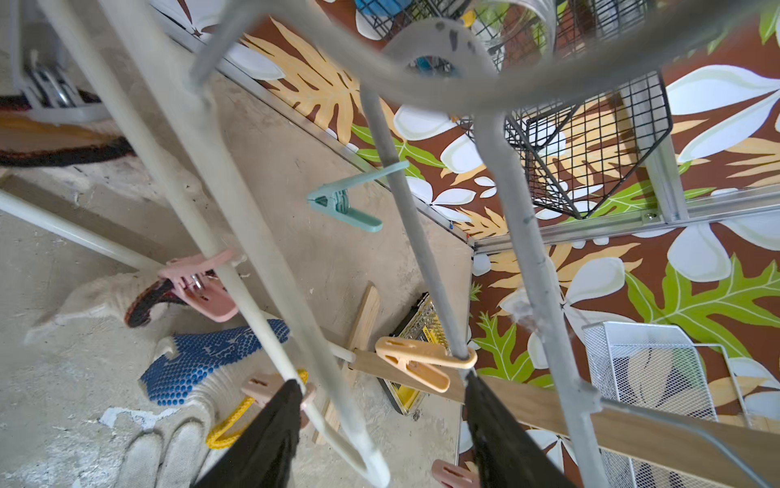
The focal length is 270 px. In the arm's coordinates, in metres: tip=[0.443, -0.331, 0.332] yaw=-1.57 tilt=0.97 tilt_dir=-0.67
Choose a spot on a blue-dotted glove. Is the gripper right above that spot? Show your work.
Blue-dotted glove: pixel (202, 358)
Where the gripper would land: (207, 335)
Gap right in the picture ≈ -0.008 m
Gap up in the picture ≈ -0.019 m
Picture right, in the arm's axes = (cos(yaw), sin(yaw)) = (cos(-1.57), sin(-1.57)) = (0.001, -1.000)
Picture up, in the arm's axes = (-sin(yaw), cos(yaw)) = (1.000, 0.001)
Move = gap right * picture right + gap up * picture up = -0.008 * (0.001, -1.000) + (-0.019) * (1.000, 0.001) = (-0.019, 0.008) m
Target = tip + move = (0.443, -0.331) + (-0.019, 0.008) = (0.424, -0.323) m
Distance to move = sqrt((-0.019)^2 + 0.008^2) = 0.021 m
Lined up (within 0.02 m)? 0.021 >= 0.02, so no
